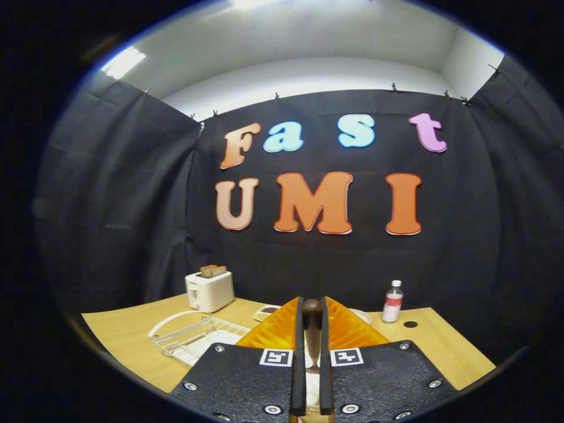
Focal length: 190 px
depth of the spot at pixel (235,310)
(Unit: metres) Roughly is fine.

0.64

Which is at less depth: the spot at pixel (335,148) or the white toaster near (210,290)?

white toaster near (210,290)

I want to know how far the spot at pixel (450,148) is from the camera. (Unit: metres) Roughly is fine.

0.60

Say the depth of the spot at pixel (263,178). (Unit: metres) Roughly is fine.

0.93

